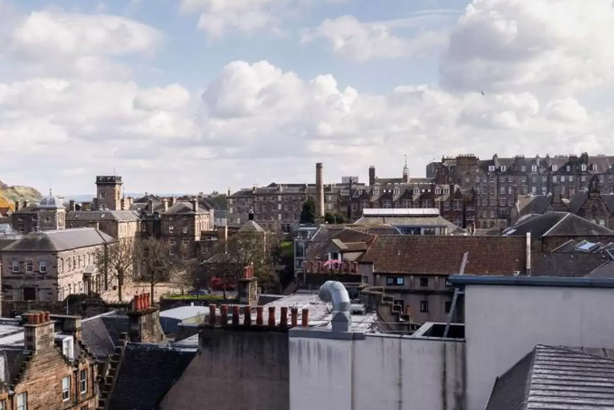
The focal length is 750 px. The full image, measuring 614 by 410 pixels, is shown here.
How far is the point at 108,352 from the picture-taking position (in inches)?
1425

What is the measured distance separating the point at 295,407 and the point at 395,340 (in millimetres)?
2951

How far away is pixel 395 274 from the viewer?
51.1 metres

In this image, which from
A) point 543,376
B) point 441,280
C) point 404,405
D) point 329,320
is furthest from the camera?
point 441,280

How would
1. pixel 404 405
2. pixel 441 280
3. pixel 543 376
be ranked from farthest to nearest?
pixel 441 280, pixel 404 405, pixel 543 376

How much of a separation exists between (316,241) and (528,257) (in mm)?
30578

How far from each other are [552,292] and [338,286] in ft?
17.0

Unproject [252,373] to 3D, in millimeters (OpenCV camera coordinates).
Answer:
(-1395, 4300, 18933)

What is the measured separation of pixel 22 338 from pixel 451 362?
22.6 m

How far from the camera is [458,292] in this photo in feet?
68.9

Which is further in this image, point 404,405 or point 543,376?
point 404,405

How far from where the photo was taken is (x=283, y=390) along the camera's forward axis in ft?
61.4

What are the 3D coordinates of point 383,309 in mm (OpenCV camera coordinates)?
(2765, 3832, 27380)

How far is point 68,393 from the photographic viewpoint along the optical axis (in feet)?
105

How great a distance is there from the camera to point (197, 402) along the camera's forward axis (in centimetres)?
1931

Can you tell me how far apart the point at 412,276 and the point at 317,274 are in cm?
916

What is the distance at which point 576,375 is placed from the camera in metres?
13.7

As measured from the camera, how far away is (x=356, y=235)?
77663mm

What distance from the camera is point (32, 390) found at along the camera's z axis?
29.9m

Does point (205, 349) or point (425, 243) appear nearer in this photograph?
point (205, 349)

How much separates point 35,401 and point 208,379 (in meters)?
14.3

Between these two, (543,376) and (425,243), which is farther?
(425,243)

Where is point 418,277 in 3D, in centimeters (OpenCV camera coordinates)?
(747, 491, 5095)
